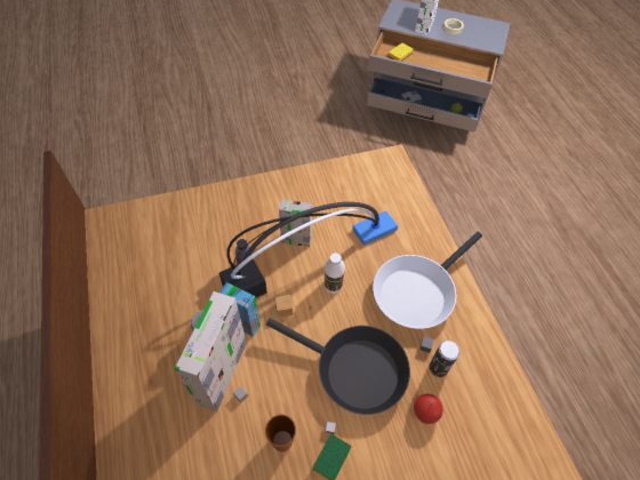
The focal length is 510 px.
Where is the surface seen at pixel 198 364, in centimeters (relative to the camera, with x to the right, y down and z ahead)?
(-26.1, 26.5, 109.8)

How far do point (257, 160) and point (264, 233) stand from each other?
135.3cm

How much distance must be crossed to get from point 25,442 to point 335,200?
1.402 meters

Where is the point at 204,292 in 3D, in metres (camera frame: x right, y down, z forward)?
(-0.340, 0.152, 1.498)

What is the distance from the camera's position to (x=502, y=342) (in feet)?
4.677

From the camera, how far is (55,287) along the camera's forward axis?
1233 mm

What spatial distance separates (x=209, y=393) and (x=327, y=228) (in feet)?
2.143

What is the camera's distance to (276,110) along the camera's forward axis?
9.308ft

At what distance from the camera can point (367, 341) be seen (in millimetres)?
1417

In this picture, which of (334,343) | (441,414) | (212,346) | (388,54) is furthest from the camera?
(388,54)

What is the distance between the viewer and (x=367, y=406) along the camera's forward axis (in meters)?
1.317

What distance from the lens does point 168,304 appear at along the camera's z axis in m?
1.473

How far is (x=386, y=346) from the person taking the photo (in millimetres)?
1399

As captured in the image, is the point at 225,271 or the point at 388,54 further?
the point at 388,54

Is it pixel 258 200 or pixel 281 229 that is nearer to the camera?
pixel 281 229

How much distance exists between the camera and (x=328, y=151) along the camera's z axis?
2.668 metres

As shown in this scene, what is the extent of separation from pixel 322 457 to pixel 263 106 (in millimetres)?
2088

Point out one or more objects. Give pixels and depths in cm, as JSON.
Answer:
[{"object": "can", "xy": [444, 358], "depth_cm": 126.1}, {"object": "box", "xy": [245, 308], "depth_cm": 127.8}, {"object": "block", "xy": [284, 305], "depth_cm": 142.9}]
